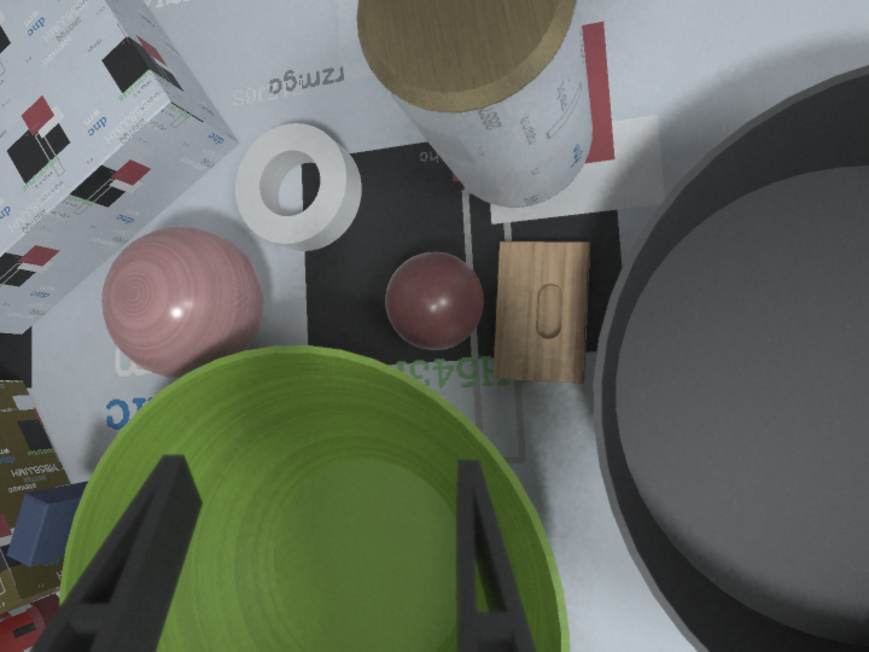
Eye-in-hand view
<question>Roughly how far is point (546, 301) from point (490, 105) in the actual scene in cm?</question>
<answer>About 12.4 cm</answer>
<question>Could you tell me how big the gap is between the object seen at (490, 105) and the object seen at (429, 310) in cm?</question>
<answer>About 3.0 cm</answer>
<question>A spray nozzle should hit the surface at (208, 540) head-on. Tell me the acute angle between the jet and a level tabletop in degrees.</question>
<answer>About 36 degrees</answer>
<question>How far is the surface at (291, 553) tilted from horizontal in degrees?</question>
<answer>About 0 degrees</answer>
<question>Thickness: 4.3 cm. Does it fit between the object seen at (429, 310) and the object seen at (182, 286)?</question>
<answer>Yep</answer>
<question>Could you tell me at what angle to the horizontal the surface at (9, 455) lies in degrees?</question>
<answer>About 90 degrees</answer>
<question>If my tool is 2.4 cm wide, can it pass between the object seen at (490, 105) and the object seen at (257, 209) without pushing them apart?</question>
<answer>Yep</answer>
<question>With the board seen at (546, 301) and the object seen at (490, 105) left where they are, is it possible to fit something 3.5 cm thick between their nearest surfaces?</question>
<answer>Nope</answer>
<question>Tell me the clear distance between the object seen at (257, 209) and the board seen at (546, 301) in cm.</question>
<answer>About 7.5 cm</answer>
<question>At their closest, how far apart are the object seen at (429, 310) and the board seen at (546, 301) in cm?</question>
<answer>About 0.7 cm</answer>
